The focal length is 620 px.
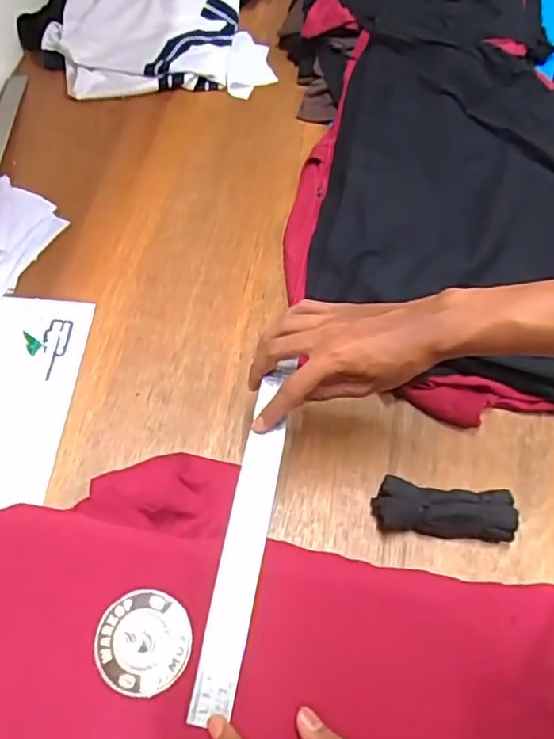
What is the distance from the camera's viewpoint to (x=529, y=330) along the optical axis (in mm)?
480

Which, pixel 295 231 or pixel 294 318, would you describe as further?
pixel 295 231

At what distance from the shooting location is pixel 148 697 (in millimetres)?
434

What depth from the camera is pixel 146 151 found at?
33.05 inches

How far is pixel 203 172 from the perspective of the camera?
823mm

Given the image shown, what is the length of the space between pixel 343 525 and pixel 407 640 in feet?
0.547

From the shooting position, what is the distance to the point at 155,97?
0.889 meters

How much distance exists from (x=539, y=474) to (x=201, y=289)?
16.19 inches

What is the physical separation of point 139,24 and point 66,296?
0.537 m

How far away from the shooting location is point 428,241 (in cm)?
77.1

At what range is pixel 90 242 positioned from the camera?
759 mm

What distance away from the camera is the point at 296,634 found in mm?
454

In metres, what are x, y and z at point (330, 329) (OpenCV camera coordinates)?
(0.044, -0.034, 0.521)

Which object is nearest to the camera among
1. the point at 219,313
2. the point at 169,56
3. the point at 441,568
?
the point at 441,568

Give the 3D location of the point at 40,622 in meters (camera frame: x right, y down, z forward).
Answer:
(-0.169, 0.180, 0.444)

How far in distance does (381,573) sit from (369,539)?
0.106 m

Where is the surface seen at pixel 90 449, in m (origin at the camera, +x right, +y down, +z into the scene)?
(-0.188, 0.080, 0.621)

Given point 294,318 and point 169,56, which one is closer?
point 294,318

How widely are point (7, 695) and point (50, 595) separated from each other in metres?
0.066

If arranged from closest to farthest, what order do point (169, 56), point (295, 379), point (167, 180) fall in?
point (295, 379) → point (167, 180) → point (169, 56)

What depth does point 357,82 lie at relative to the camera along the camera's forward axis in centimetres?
83.1

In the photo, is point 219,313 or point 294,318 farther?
point 219,313

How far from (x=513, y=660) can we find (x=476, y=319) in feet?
0.812
